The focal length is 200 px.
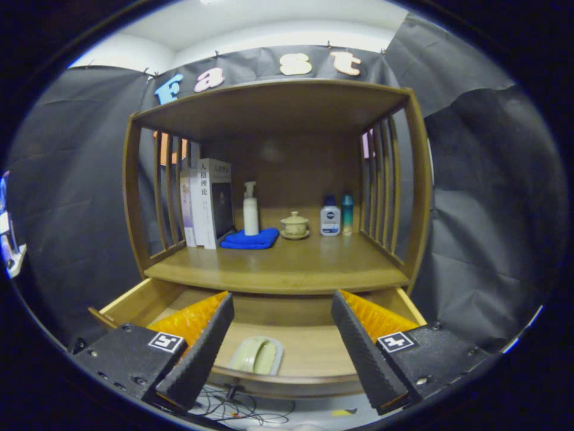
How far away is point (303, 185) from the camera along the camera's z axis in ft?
2.01

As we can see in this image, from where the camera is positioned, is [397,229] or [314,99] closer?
[314,99]

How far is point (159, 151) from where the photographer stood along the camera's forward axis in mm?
378

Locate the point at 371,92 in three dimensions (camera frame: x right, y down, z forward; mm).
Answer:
(143, -242, 246)

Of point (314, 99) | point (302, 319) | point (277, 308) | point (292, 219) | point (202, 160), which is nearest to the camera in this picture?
point (314, 99)

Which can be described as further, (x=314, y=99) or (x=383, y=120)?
(x=383, y=120)

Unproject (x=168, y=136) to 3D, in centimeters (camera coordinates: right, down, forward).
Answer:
(-31.6, -24.7, 41.7)

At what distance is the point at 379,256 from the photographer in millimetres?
404

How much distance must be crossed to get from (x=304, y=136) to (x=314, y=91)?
1.034ft

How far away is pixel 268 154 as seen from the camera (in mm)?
603

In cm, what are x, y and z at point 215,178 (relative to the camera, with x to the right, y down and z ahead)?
(-19.3, -11.7, 49.8)

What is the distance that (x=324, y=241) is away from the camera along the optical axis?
543 millimetres

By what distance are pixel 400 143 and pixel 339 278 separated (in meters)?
0.87

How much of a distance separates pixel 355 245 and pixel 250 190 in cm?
36.1

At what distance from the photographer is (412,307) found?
0.741 ft

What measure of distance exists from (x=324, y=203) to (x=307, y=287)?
14.20 inches

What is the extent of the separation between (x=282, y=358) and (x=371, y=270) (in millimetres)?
247

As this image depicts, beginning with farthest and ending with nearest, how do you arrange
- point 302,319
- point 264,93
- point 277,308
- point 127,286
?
point 127,286
point 277,308
point 302,319
point 264,93

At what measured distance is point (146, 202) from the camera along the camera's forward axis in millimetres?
1020

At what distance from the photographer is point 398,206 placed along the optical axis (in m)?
0.35

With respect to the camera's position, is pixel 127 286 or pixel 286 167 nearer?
pixel 286 167

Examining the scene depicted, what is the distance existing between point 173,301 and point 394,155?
0.63 m

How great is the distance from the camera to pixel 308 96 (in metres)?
0.29
